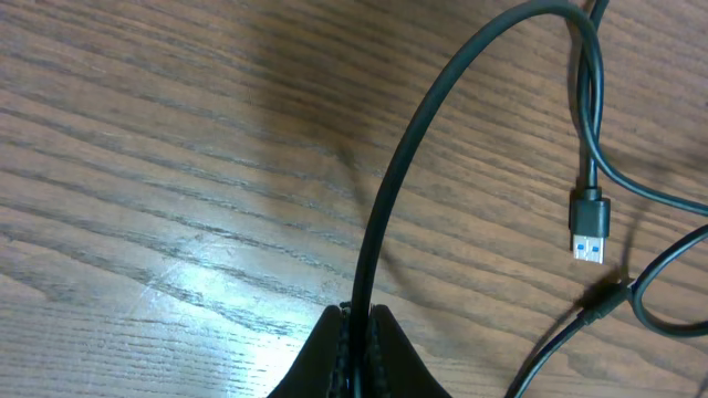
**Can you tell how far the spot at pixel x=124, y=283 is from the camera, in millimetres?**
Along the camera's viewing axis, the spot at pixel x=124, y=283 is 141 millimetres out.

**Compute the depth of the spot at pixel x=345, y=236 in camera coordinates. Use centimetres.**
The spot at pixel x=345, y=236 appears at a camera distance of 15.2 centimetres.

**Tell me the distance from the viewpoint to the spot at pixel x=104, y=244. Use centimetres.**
The camera sees the spot at pixel x=104, y=244 at a depth of 13.7 centimetres.

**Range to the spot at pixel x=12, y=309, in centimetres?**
From where the picture was taken, the spot at pixel x=12, y=309 is about 13.7 centimetres away.

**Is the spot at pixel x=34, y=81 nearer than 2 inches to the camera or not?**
no

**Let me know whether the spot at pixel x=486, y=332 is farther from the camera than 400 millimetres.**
no

